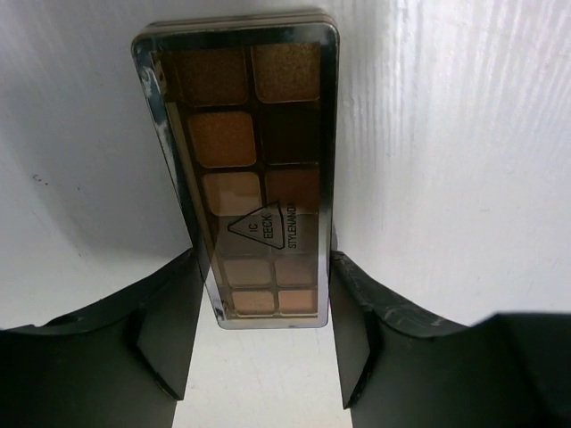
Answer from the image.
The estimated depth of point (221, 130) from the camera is 10.3 cm.
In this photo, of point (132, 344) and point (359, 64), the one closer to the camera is point (132, 344).
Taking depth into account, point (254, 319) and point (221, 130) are 9.4 cm apart.
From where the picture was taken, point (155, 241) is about 14.3 cm away.
